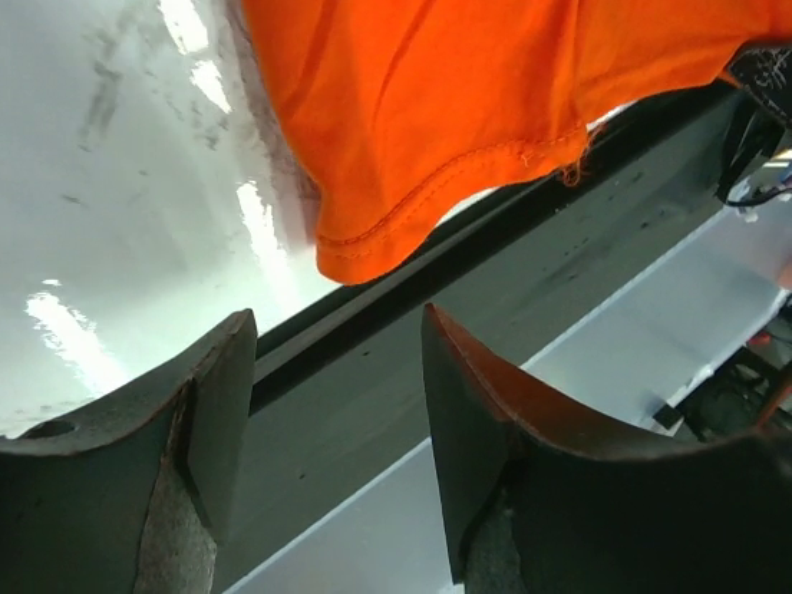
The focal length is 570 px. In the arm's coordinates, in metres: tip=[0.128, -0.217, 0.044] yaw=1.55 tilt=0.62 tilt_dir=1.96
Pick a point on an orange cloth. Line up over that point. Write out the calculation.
Orange cloth: at (442, 48)
Spot straight below the gripper: (268, 251)
Gap right in the image: about 0.054 m
Gap up in the image: about 0.056 m
Image right, in the arm's axes = (cos(yaw), sin(yaw)) = (cos(1.55), sin(1.55)) = (0.021, 1.000)
Image up, in the arm's axes = (-sin(yaw), cos(yaw)) = (-1.000, 0.021)
Move = gap right * image right + gap up * image up = 0.054 * (0.021, 1.000) + 0.056 * (-1.000, 0.021) = (-0.055, 0.055) m
Target = tip + move = (0.128, -0.217) + (-0.055, 0.055) = (0.073, -0.162) m
Distance to move = sqrt((-0.055)^2 + 0.055^2) = 0.078 m
Already lined up (within 0.02 m)? 0.078 >= 0.02, so no
